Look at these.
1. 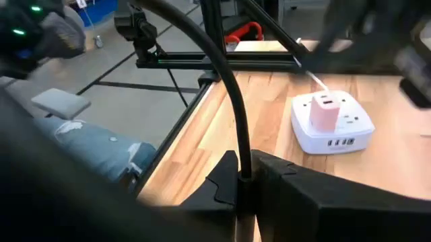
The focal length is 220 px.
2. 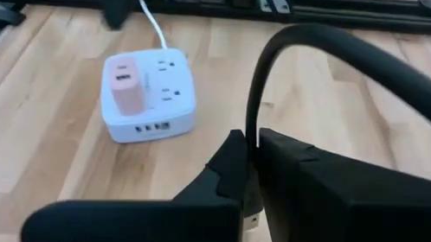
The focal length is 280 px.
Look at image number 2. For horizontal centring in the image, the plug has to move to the right.
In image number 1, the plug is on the right.
